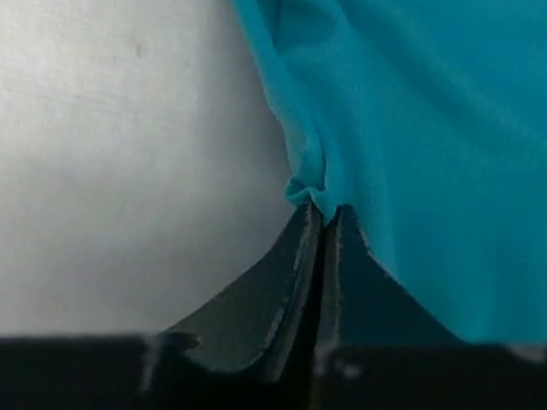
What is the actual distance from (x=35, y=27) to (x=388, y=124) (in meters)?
0.112

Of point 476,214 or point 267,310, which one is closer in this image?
point 267,310

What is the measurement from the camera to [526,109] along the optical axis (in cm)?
22.4

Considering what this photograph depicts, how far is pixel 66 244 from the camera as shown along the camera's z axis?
20.4 cm

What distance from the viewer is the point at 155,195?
0.210 m

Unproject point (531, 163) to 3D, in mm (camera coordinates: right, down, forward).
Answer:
(93, -15, 224)

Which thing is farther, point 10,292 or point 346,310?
point 10,292

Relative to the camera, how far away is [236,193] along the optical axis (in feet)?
0.714

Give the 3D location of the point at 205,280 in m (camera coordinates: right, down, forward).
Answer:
(-0.021, 0.024, 0.217)

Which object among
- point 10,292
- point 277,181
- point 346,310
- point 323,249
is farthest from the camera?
point 277,181

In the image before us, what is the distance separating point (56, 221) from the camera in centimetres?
20.2

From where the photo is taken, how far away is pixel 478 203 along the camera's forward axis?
222 mm

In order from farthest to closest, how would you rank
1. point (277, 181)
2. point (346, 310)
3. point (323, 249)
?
1. point (277, 181)
2. point (323, 249)
3. point (346, 310)

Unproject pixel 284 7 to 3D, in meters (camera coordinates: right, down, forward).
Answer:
(0.003, -0.064, 0.207)

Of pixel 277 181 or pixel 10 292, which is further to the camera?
pixel 277 181

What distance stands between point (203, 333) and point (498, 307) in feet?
0.557

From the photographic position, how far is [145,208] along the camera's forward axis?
0.210m

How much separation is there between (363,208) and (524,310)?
0.074 m

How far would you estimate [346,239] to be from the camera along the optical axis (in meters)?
0.116

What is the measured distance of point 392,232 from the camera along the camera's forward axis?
0.214 meters

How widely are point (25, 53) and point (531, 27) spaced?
0.563 feet
